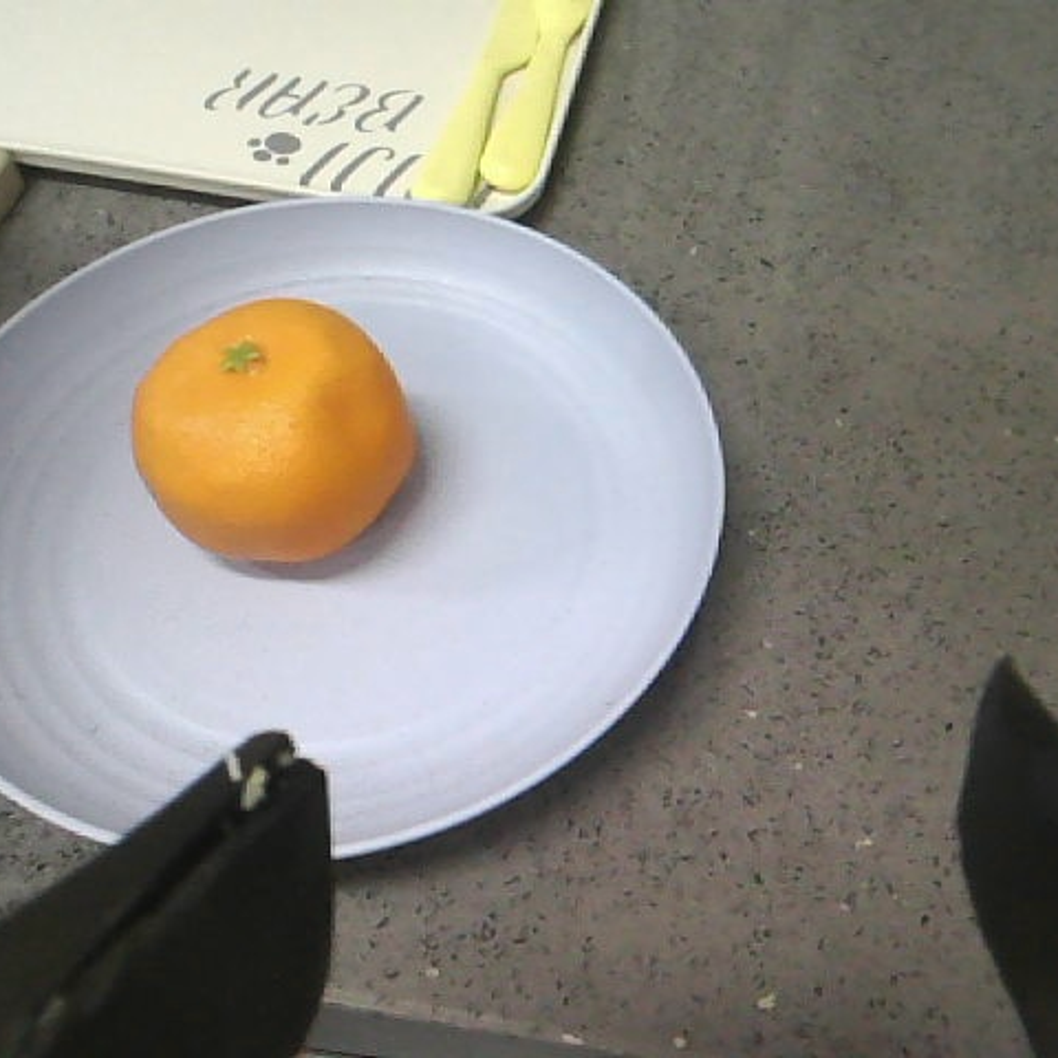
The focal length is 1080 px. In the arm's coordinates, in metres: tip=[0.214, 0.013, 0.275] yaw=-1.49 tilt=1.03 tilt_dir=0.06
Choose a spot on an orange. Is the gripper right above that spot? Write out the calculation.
Orange: pixel (274, 430)
Going straight down, the gripper lands: below the image
Offset right in the image ≈ -0.089 m
Offset up in the image ≈ 0.142 m
Image right, in the arm's axes = (cos(yaw), sin(yaw)) = (cos(-1.49), sin(-1.49)) = (0.081, -0.997)
Image up, in the arm's axes = (-sin(yaw), cos(yaw)) = (0.997, 0.081)
Move = offset right · image right + offset up · image up = -0.089 · (0.081, -0.997) + 0.142 · (0.997, 0.081) = (0.134, 0.100) m
Target = tip + move = (0.214, 0.013) + (0.134, 0.100) = (0.348, 0.113) m
Length of the move = √(0.134² + 0.100²) = 0.167 m
Lined up (within 0.02 m)? 0.167 ≥ 0.02, so no
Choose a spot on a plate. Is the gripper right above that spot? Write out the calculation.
Plate: pixel (516, 554)
Going straight down, the gripper lands: below the image
Offset right in the image ≈ -0.031 m
Offset up in the image ≈ 0.142 m
Image right, in the arm's axes = (cos(yaw), sin(yaw)) = (cos(-1.49), sin(-1.49)) = (0.081, -0.997)
Image up, in the arm's axes = (-sin(yaw), cos(yaw)) = (0.997, 0.081)
Move = offset right · image right + offset up · image up = -0.031 · (0.081, -0.997) + 0.142 · (0.997, 0.081) = (0.139, 0.042) m
Target = tip + move = (0.214, 0.013) + (0.139, 0.042) = (0.353, 0.055) m
Length of the move = √(0.139² + 0.042²) = 0.145 m
Lined up (within 0.02 m)? 0.145 ≥ 0.02, so no
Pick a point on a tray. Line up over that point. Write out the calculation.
Tray: pixel (142, 76)
Going straight down, the gripper lands: below the image
Offset right in the image ≈ -0.196 m
Offset up in the image ≈ 0.374 m
Image right, in the arm's axes = (cos(yaw), sin(yaw)) = (cos(-1.49), sin(-1.49)) = (0.081, -0.997)
Image up, in the arm's axes = (-sin(yaw), cos(yaw)) = (0.997, 0.081)
Move = offset right · image right + offset up · image up = -0.196 · (0.081, -0.997) + 0.374 · (0.997, 0.081) = (0.357, 0.226) m
Target = tip + move = (0.214, 0.013) + (0.357, 0.226) = (0.571, 0.239) m
Length of the move = √(0.357² + 0.226²) = 0.423 m
Already lined up (within 0.02 m)? 0.423 ≥ 0.02, so no
